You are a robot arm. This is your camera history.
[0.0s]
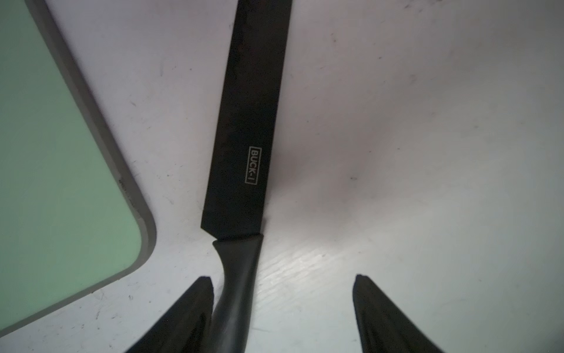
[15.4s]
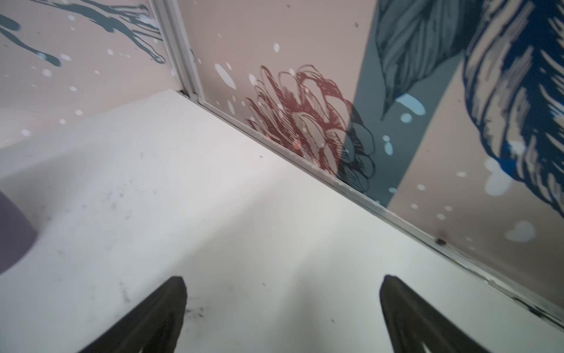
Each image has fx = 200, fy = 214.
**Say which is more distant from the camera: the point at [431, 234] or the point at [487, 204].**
The point at [431, 234] sits farther back.

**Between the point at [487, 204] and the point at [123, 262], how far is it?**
~36.5cm

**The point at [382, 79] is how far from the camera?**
About 20.7cm.

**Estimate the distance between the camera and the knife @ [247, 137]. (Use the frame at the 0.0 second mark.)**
The camera is 13.8cm from the knife @ [247, 137].

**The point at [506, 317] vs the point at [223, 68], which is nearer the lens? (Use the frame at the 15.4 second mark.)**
That would be the point at [506, 317].

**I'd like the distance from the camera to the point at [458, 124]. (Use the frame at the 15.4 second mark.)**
18.2cm.

